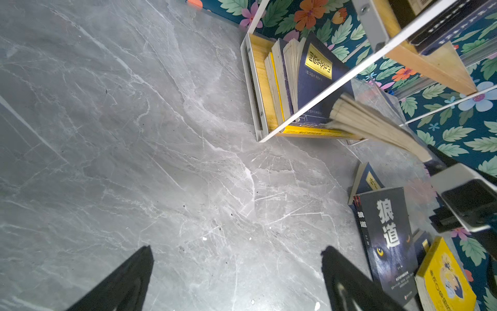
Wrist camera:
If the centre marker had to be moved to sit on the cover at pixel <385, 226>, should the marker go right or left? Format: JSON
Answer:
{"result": "right"}
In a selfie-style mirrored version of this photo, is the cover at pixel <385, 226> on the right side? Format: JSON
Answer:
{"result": "no"}
